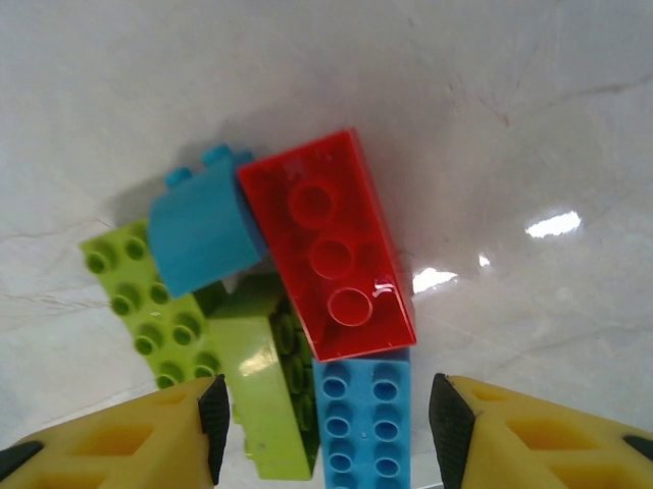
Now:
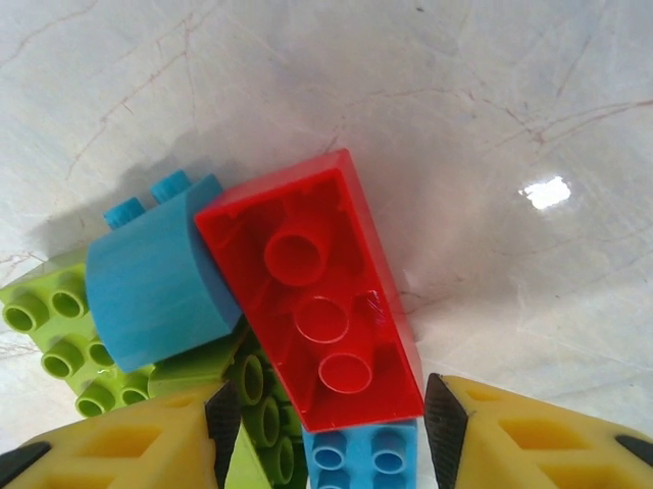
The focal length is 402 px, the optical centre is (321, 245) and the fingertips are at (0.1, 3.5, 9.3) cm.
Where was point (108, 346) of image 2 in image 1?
[168, 278]
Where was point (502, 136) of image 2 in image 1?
[476, 118]
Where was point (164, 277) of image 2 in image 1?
[212, 217]
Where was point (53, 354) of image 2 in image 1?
[119, 295]
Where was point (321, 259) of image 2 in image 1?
[332, 206]
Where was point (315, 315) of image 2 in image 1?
[326, 254]
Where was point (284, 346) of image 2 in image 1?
[301, 282]
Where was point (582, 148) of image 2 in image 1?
[539, 128]
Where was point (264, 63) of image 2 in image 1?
[293, 63]
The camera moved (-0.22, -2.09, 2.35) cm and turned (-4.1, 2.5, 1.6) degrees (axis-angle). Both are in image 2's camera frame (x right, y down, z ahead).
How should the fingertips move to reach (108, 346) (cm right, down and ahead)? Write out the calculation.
In image 1: (168, 278)
Lens distortion: small
Corrected for the turn = (168, 278) rotated by (4.1, -2.5, -1.6) degrees = (149, 254)
Parallax in y = 254 − 346 = -92 px
Pixels from centre = 254 − 245 = 9 px
Depth = (focal length × move down − pixels from centre × move ahead) ÷ parallax = (402 × (-2.09) − 9 × 2.35) ÷ (-92) = (-840.18 − 21.15) ÷ (-92) = -861.33 ÷ (-92) = 9.4 cm
Right of the camera = (x − centre x) × depth ÷ focal length = (108 − 321) × 9.4 ÷ 402 = -5.0 cm
Down from the camera = (y − centre y) × depth ÷ focal length = (346 − 245) × 9.4 ÷ 402 = 2.4 cm
Offset = (right, down, depth) − fingertips = (-5.0, 2.4, 9.4) − (0.1, 3.5, 9.3) = (-5.1, -1.1, 0.1) cm
Between the fingers? no
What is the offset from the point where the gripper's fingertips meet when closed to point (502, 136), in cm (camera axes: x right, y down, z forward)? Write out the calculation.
In image 1: (476, 118)
Lens distortion: small
Corrected for the turn = (476, 118) rotated by (4.1, -2.5, -1.6) degrees = (456, 84)
Parallax in y = 84 − 136 = -52 px
Pixels from centre = 84 − 245 = -161 px
Depth = (focal length × move down − pixels from centre × move ahead) ÷ parallax = (402 × (-2.09) − (-161) × 2.35) ÷ (-52) = (-840.18 − (-378.35)) ÷ (-52) = -461.83 ÷ (-52) = 8.9 cm
Right of the camera = (x − centre x) × depth ÷ focal length = (502 − 321) × 8.9 ÷ 402 = 4.0 cm
Down from the camera = (y − centre y) × depth ÷ focal length = (136 − 245) × 8.9 ÷ 402 = -2.4 cm
Offset = (right, down, depth) − fingertips = (4.0, -2.4, 8.9) − (0.1, 3.5, 9.3) = (3.9, -5.9, -0.4) cm
Between the fingers? no
